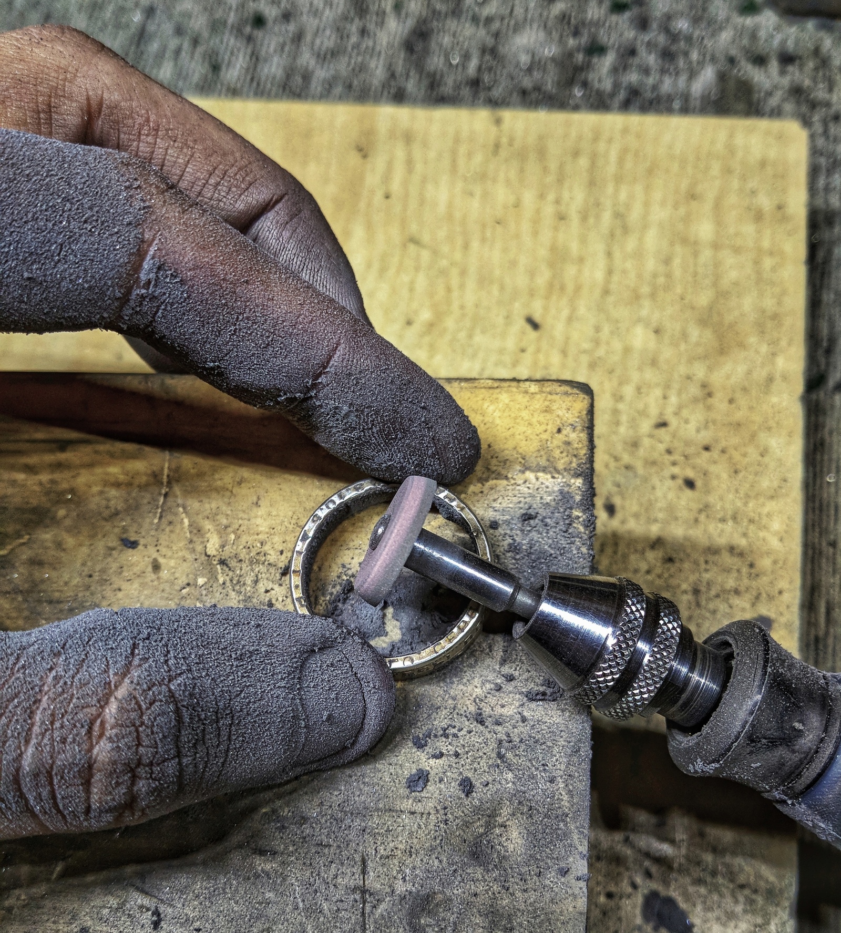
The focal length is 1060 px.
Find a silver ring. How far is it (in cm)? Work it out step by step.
Pixel: (358, 504)
Endpoints: (319, 505), (474, 636)
Apparent size = sqrt((474 - 319)^2 + (636 - 505)^2) = 203 px
Actual size: about 2.2 cm
Distance = focal length * actual size / apparent size = 1060 * 2.2 / 203 = 11.5 cm
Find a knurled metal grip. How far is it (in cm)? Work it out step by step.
Pixel: (650, 662)
Endpoints: (626, 718), (674, 604)
Apparent size = sqrt((674 - 626)^2 + (718 - 604)^2) = 124 px
Actual size: about 1.3 cm
Distance = focal length * actual size / apparent size = 1060 * 1.3 / 124 = 11.1 cm
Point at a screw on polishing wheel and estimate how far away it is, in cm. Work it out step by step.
Pixel: (394, 539)
Endpoints: (365, 601), (424, 477)
Apparent size = sqrt((424 - 365)^2 + (601 - 477)^2) = 137 px
Actual size: about 1.4 cm
Distance = focal length * actual size / apparent size = 1060 * 1.4 / 137 = 10.8 cm
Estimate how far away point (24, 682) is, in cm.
10.1
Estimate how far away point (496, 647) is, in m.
0.118
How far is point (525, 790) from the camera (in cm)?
11.3
